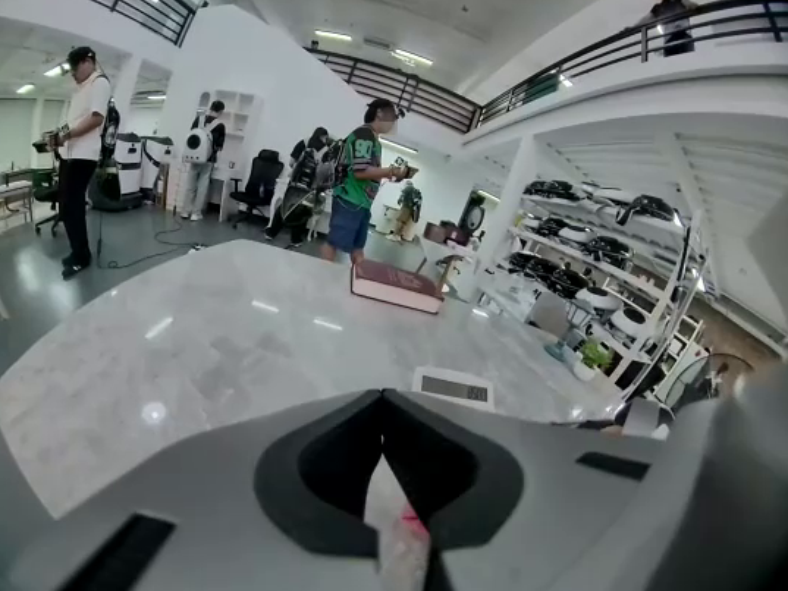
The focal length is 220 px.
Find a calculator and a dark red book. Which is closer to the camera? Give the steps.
Calculator: at (458, 389), depth ≈ 25.5 cm
Dark red book: at (399, 286), depth ≈ 49.9 cm
Compare the depths: 25.5 < 49.9
Closer: calculator
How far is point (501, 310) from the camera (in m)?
2.484
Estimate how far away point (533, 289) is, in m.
1.969
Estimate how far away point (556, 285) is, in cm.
165.3
